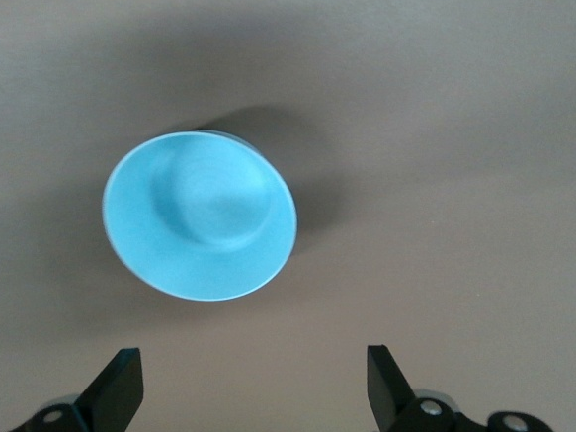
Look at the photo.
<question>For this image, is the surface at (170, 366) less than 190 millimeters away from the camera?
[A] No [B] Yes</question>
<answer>A</answer>
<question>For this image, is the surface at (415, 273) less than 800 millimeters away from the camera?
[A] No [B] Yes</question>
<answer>B</answer>
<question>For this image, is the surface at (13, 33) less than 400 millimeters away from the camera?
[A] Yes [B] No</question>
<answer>A</answer>
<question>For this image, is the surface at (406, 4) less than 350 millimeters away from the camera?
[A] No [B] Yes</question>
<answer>B</answer>
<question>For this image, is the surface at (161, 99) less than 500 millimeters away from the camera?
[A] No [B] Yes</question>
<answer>B</answer>
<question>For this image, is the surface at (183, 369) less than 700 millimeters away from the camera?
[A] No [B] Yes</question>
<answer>B</answer>
